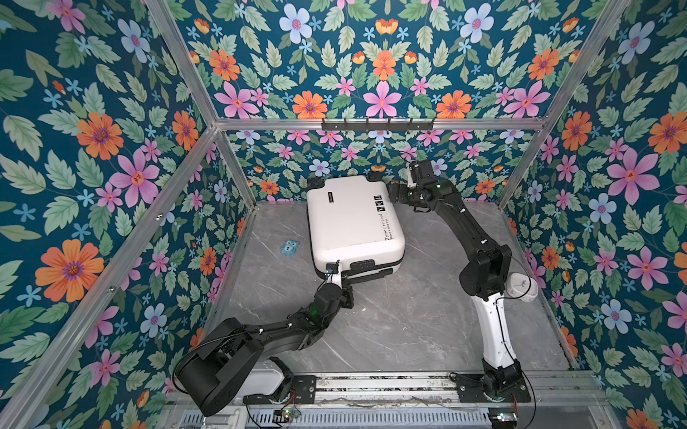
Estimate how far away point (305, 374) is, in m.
0.788
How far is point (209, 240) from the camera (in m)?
0.956
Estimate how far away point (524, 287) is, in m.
0.925
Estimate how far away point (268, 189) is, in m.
1.202
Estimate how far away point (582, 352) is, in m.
0.826
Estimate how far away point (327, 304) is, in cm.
67.3
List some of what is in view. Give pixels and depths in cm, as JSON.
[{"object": "small teal owl toy", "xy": [289, 249], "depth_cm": 104.4}, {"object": "aluminium mounting rail", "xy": [414, 389], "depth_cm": 76.1}, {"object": "black hook rack", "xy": [367, 126], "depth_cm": 94.1}]
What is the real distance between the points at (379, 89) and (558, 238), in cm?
79.9
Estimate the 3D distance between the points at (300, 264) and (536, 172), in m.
0.993
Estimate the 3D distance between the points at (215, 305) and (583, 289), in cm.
124.8
